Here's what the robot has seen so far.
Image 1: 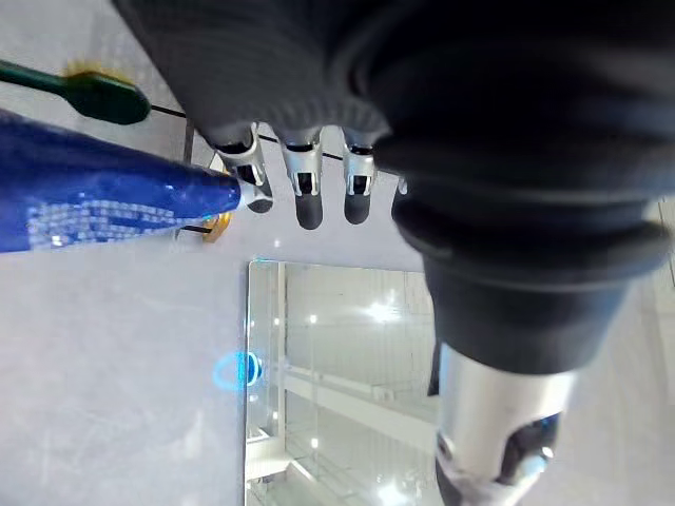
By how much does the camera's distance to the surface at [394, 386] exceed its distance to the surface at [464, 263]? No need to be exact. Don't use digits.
five hundred thirteen millimetres

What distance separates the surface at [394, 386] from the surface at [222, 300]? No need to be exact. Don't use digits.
three hundred thirty-nine millimetres

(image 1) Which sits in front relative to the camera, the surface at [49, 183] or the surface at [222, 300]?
the surface at [49, 183]

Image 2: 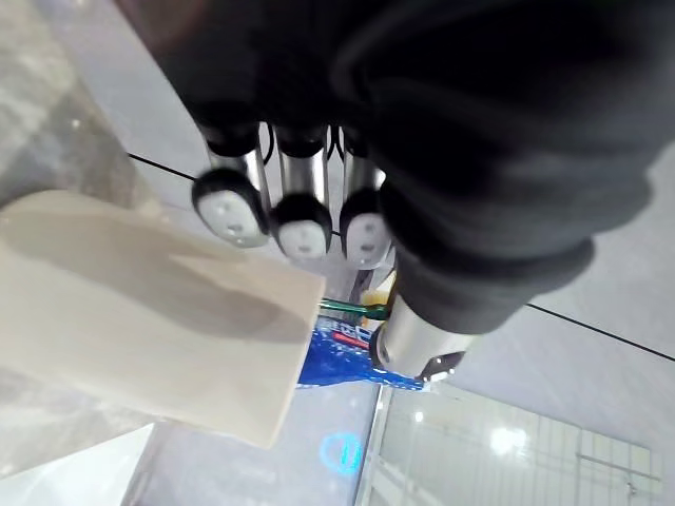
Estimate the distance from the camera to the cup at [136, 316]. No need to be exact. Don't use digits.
one hundred seven millimetres

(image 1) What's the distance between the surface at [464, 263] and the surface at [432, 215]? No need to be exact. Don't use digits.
twelve millimetres

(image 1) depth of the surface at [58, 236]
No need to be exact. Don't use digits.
eighty-three millimetres

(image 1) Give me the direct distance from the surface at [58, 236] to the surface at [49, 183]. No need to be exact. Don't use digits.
twenty millimetres

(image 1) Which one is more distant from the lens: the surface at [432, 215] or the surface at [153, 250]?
the surface at [153, 250]

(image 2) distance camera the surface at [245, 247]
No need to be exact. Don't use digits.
one hundred twenty millimetres

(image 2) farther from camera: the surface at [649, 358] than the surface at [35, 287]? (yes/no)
yes

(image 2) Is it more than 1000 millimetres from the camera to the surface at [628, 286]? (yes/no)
no

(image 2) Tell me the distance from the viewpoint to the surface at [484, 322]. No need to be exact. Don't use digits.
eighty-three millimetres

